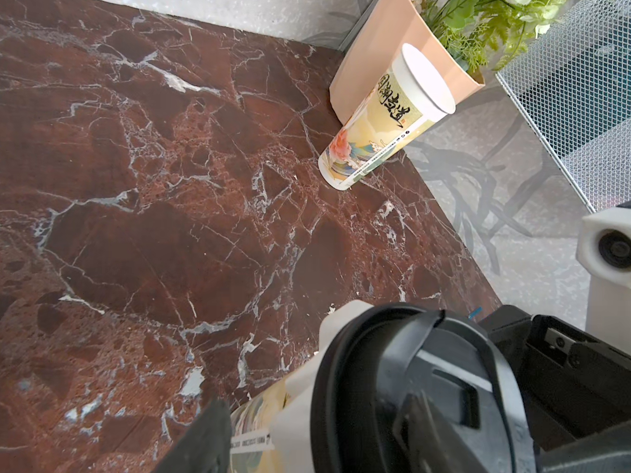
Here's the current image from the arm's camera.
**Question:** Sideways adjustment for the cup seen at (410, 101), in inches?
**Answer:** right 4.0 in

**Question:** With depth held fixed, what translation aligns the gripper with the black lid seen at (417, 409), in inches?
**Answer:** right 1.1 in, then up 0.4 in

**Question:** Still short of the cup seen at (410, 101) after the jaws advance 20 in straight ahead? Return a boolean.
**Answer:** false

**Question:** Where is the cup seen at (410, 101) vertically relative to where my hand is pointing, in the wrist camera image, in inches?
**Answer:** up 2.3 in

